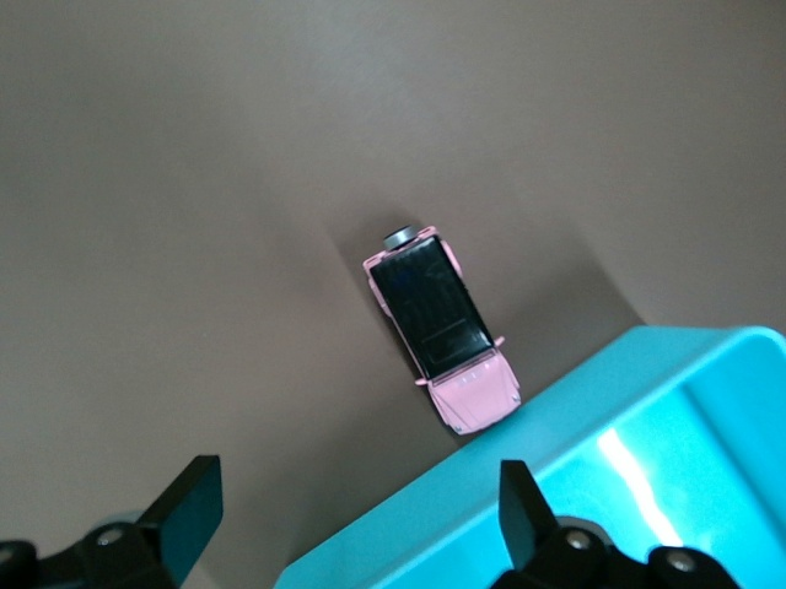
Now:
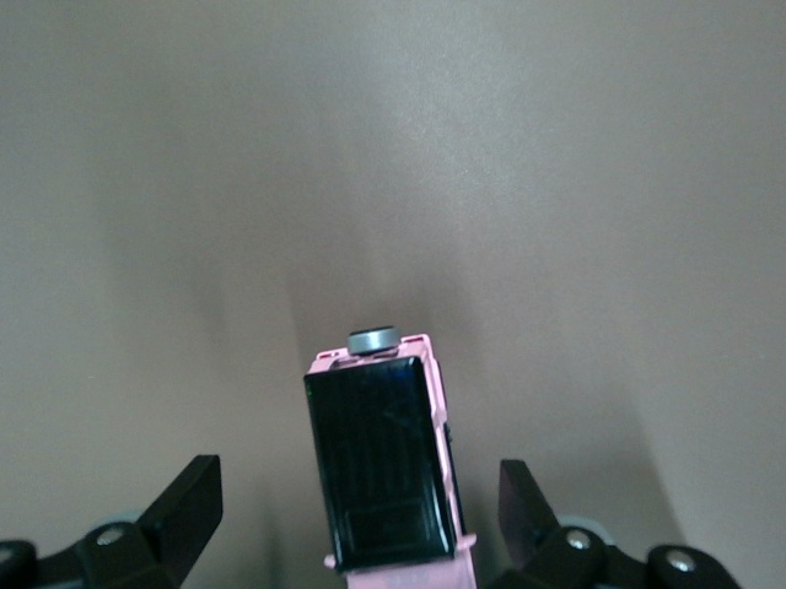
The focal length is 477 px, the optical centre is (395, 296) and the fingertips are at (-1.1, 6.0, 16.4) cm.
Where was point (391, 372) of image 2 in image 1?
[421, 249]
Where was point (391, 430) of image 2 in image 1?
[433, 283]
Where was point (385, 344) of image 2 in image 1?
[409, 237]
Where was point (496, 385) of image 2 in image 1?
[486, 247]
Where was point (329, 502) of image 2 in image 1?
[408, 345]
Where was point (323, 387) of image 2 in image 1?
[383, 272]
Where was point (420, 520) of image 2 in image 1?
[468, 331]
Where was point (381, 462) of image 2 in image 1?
[435, 300]
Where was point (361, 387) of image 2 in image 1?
[406, 264]
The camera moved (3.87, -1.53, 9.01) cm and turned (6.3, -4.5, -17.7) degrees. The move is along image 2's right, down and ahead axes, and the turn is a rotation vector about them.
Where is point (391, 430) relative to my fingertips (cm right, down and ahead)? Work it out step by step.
Same point in image 1: (433, 283)
Lens distortion: small
Corrected for the turn = (433, 283) rotated by (-6.3, 4.5, 17.7) degrees = (465, 353)
Parallax in y = 353 - 430 = -77 px
Pixels from centre = 353 - 296 = 57 px
Depth = (focal length * move down - pixels from centre * move ahead) / parallax = (477 * (-1.53) - 57 * 9.01) / (-77) = (-729.81 - 513.57) / (-77) = -1243.38 / (-77) = 16.1 cm
Right of the camera = (x - centre x) * depth / focal length = (391 - 395) * 16.1 / 477 = -0.1 cm
Down from the camera = (y - centre y) * depth / focal length = (430 - 296) * 16.1 / 477 = 4.5 cm
From the fingertips = (right, down, depth) - fingertips = (-0.1, 4.5, 16.1) - (-1.1, 6.0, 16.4) = (1.0, -1.5, -0.3) cm
Would closing now pinch that exact spot? maybe
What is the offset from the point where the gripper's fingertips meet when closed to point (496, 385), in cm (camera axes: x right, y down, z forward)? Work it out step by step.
Same point in image 1: (486, 247)
Lens distortion: small
Corrected for the turn = (486, 247) rotated by (-6.3, 4.5, 17.7) degrees = (527, 335)
Parallax in y = 335 - 385 = -50 px
Pixels from centre = 335 - 296 = 39 px
Depth = (focal length * move down - pixels from centre * move ahead) / parallax = (477 * (-1.53) - 39 * 9.01) / (-50) = (-729.81 - 351.39) / (-50) = -1081.2 / (-50) = 21.6 cm
Right of the camera = (x - centre x) * depth / focal length = (496 - 395) * 21.6 / 477 = 4.6 cm
Down from the camera = (y - centre y) * depth / focal length = (385 - 296) * 21.6 / 477 = 4.0 cm
From the fingertips = (right, down, depth) - fingertips = (4.6, 4.0, 21.6) - (-1.1, 6.0, 16.4) = (5.7, -2.0, 5.2) cm
Would closing now pinch that exact spot? no
